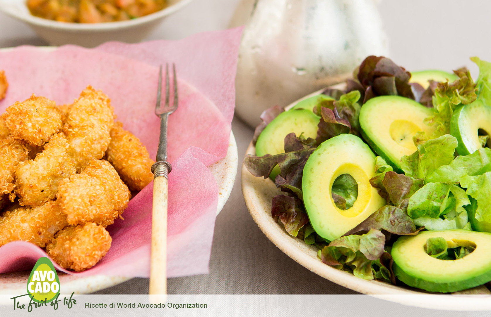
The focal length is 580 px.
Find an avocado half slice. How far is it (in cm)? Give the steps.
Pixel: (324, 178)
Endpoints: (330, 240), (347, 134)
Size in pixels = √((347 - 330)² + (240 - 134)²) = 107 px
Real size ≈ 8.3 cm
Distance from the camera = focal length · real size / size in pixels = 580 · 8.3 / 107 = 45.0 cm
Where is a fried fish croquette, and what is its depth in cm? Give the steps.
Pixel: (89, 127)
Endpoints: (79, 172), (95, 91)
Size in pixels = √((95 - 79)² + (172 - 91)²) = 83 px
Real size ≈ 6.8 cm
Distance from the camera = focal length · real size / size in pixels = 580 · 6.8 / 83 = 47.5 cm
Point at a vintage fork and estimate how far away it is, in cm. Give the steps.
Pixel: (160, 192)
Endpoints: (156, 302), (166, 65)
Size in pixels = √((166 - 156)² + (302 - 65)²) = 237 px
Real size ≈ 16.4 cm
Distance from the camera = focal length · real size / size in pixels = 580 · 16.4 / 237 = 40.1 cm
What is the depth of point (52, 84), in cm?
55.7
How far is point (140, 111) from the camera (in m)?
0.544
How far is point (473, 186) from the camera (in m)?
0.443
